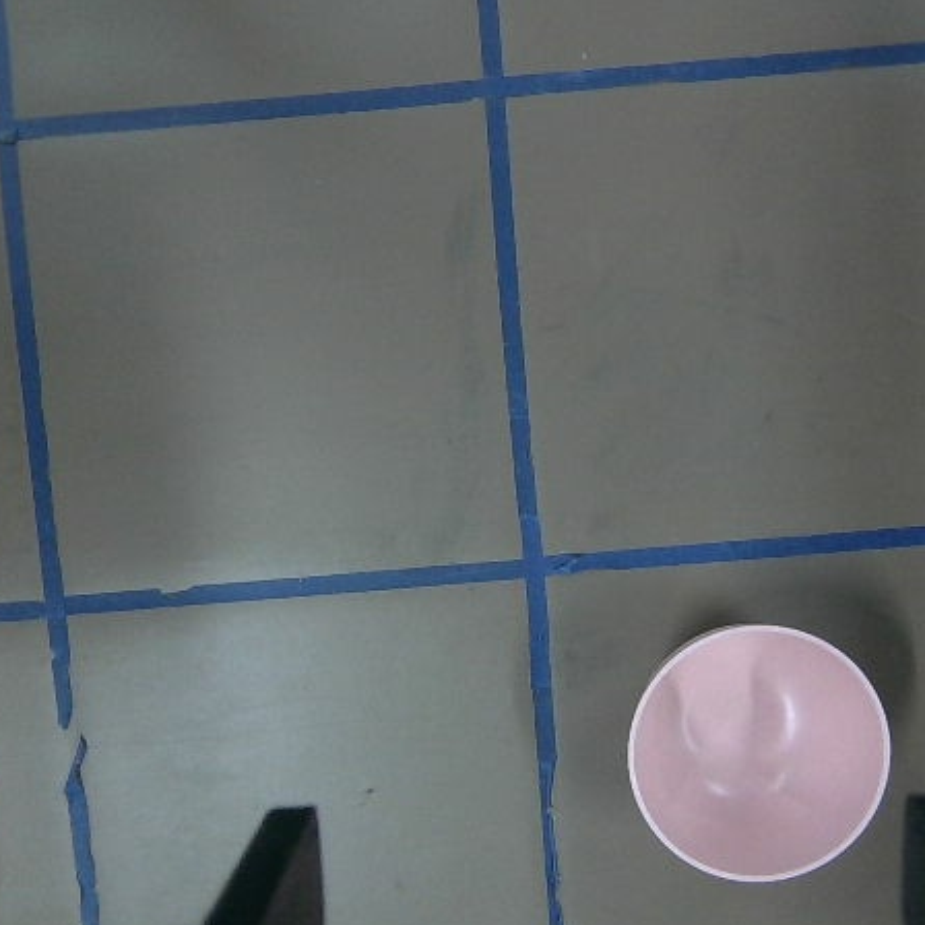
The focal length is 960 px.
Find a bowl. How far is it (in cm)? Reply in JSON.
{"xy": [758, 744], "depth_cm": 48.6}
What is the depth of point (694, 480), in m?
0.482
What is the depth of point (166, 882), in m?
0.495
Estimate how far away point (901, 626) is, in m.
0.487
